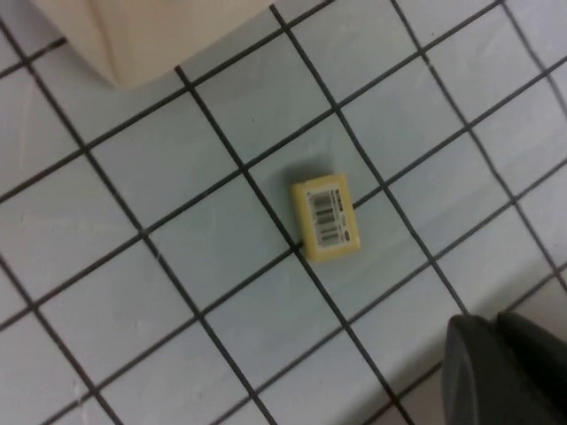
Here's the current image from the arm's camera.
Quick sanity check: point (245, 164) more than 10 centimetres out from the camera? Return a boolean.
true
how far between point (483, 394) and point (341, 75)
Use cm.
That's roughly 19.0 centimetres.
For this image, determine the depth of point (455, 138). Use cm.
Maybe 25.8 centimetres.
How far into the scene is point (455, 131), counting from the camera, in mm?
258 millimetres or so.
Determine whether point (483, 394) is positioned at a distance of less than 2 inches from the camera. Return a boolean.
false
